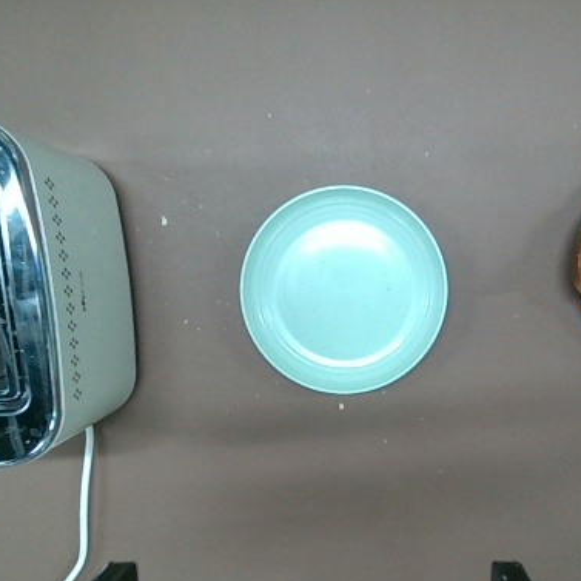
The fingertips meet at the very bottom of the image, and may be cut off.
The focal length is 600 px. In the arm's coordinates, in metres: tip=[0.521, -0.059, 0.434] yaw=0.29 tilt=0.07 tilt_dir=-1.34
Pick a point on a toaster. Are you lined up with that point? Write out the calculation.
Toaster: at (13, 219)
Going straight down, the gripper lands at: (346, 340)
Error right in the image: about -0.222 m
Error up in the image: about 0.113 m
Image right, in the arm's axes = (cos(yaw), sin(yaw)) = (cos(0.29), sin(0.29)) = (0.958, 0.286)
Image up, in the arm's axes = (-sin(yaw), cos(yaw)) = (-0.286, 0.958)
Move = error right * image right + error up * image up = -0.222 * (0.958, 0.286) + 0.113 * (-0.286, 0.958) = (-0.245, 0.045) m
New position = tip + move = (0.521, -0.059) + (-0.245, 0.045) = (0.276, -0.014) m
Distance to move = sqrt((-0.245)^2 + 0.045^2) = 0.249 m
Lined up (within 0.02 m)? 0.249 >= 0.02, so no
